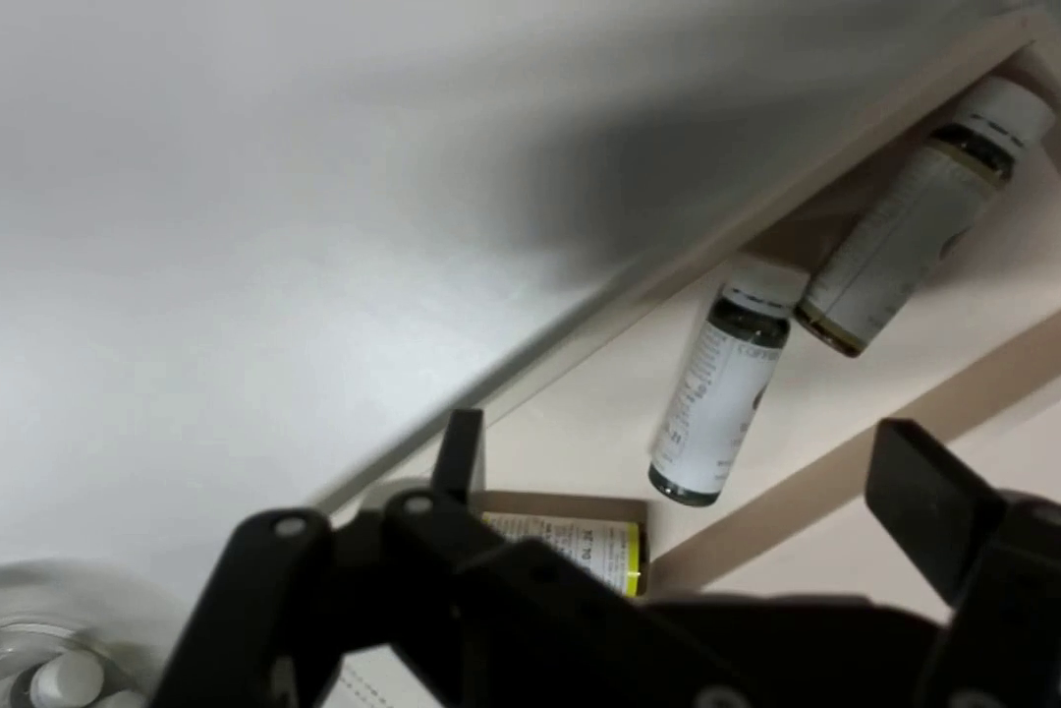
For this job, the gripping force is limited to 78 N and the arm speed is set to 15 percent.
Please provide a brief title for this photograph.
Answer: Gripper above small labelled bottles
Tell me how wide the end bottle at 907,236 is. (in centimeters) Format: JSON
Answer: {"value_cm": 2.3}
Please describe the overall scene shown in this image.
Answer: A black gripper is positioned above a pale, open box or tray holding small dark bottles with printed labels. The box rests at an angle on a light grey or white surface. Part of a clear round container with white-capped items is visible in the lower left corner.
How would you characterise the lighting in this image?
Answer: Dim and uneven, with soft shadows
How much distance separates the camera from the end bottle at 907,236, in centimeters? Format: JSON
Answer: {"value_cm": 19.4}
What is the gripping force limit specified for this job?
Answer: The gripping force limit is 78 N.
